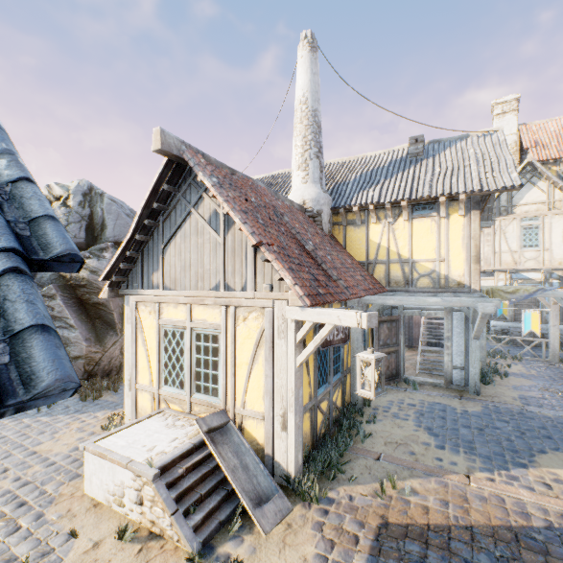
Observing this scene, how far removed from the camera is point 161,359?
633 cm

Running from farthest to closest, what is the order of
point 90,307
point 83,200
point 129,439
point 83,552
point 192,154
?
point 83,200, point 90,307, point 192,154, point 129,439, point 83,552

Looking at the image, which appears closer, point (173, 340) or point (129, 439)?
point (129, 439)

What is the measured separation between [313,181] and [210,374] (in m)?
7.47

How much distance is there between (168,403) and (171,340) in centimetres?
130

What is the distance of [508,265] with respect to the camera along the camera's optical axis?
57.0 feet

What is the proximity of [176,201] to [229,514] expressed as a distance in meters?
5.34

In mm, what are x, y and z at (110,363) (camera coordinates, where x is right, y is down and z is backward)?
(-5670, 2736, -10219)

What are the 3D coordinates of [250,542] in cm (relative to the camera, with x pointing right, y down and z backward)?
(-39, 330, -388)

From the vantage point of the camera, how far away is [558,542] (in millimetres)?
3862

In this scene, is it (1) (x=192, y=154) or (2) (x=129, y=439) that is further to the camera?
(1) (x=192, y=154)

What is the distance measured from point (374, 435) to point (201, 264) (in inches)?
201

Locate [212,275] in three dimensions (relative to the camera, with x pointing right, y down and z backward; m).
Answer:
(-1.29, -0.11, -5.72)

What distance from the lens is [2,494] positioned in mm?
4775

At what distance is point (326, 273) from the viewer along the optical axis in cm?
689

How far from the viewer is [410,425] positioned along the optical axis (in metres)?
7.03

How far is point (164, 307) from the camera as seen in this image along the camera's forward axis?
6292mm

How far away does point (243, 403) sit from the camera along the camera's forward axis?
5.33m

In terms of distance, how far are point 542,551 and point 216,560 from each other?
397cm

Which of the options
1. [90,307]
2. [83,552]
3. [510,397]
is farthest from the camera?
[90,307]

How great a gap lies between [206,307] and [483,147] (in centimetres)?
1091

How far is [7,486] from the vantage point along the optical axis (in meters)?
4.95

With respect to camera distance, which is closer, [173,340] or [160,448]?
[160,448]
